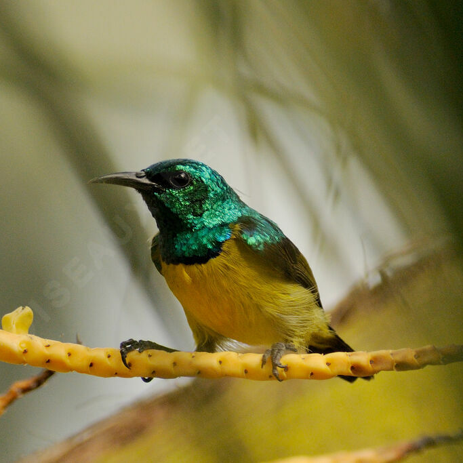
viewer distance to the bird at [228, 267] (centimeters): 21
